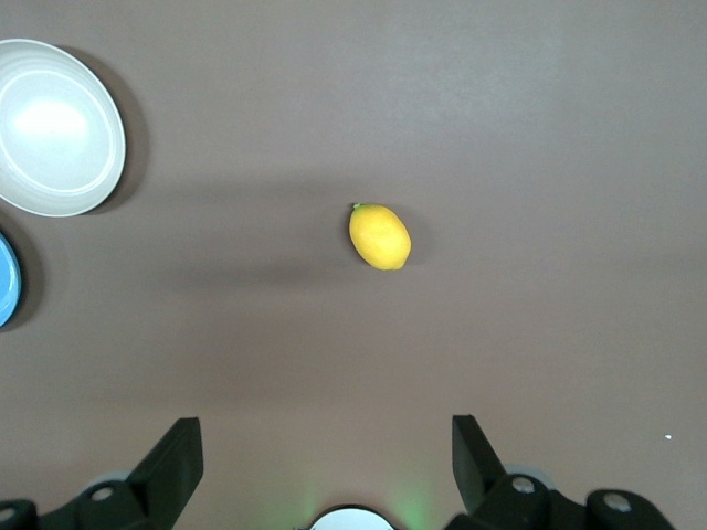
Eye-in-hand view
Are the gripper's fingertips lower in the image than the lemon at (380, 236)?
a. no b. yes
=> b.
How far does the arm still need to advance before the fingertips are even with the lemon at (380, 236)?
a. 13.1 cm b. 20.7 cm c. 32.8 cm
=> c.
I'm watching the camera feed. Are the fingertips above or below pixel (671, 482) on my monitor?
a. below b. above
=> b.
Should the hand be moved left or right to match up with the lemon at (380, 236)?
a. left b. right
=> b.
